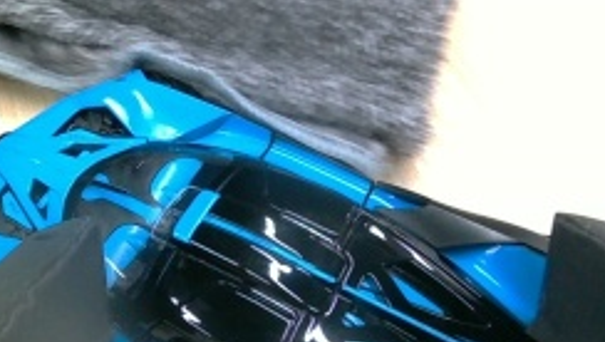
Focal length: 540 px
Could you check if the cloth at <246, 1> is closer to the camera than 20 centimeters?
yes

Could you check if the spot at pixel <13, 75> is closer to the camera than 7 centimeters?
no

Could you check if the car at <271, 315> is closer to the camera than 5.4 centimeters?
no

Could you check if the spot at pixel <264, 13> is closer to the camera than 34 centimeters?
yes

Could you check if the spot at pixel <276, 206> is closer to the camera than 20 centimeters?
yes

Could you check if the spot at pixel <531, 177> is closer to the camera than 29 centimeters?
yes

